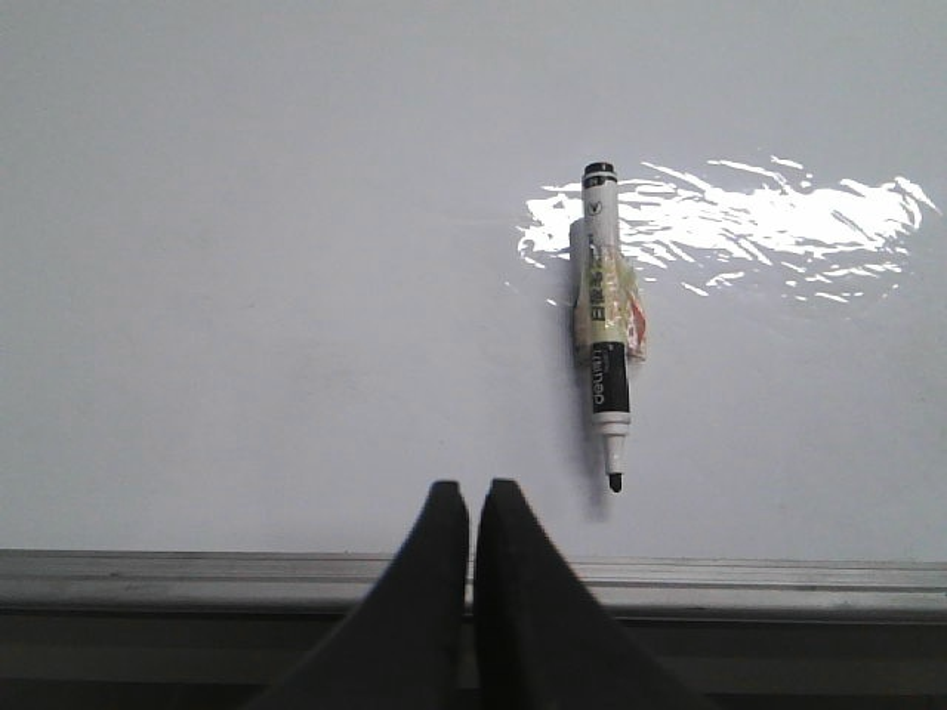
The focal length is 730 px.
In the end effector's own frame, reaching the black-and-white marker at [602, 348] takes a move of 2.1 in to the right, 1.4 in down and 6.4 in forward.
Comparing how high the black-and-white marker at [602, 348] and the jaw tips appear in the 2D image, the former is higher.
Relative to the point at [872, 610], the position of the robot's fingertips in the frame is higher.
